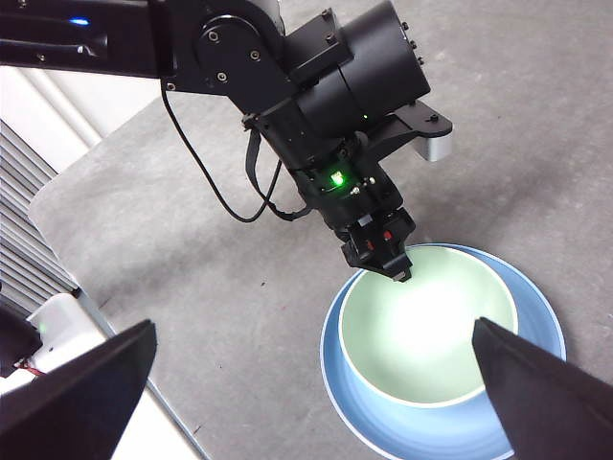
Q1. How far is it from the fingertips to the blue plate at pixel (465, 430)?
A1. Approx. 28.1 centimetres.

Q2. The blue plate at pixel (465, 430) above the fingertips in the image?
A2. No.

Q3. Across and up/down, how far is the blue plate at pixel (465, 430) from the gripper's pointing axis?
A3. Right 11.8 centimetres; down 20.0 centimetres.

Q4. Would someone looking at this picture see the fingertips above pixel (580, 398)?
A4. Yes.

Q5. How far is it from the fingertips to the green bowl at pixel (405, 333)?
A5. Approx. 27.8 centimetres.

